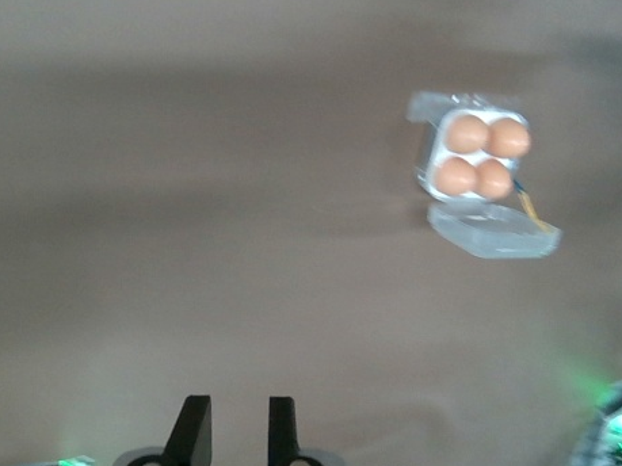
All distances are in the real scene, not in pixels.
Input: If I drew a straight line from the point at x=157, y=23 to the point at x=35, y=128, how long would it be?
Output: 141 mm
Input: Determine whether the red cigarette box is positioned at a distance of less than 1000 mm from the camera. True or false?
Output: No red cigarette box in view, so I can't say.
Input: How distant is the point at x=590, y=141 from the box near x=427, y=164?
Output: Around 231 mm, point to point.
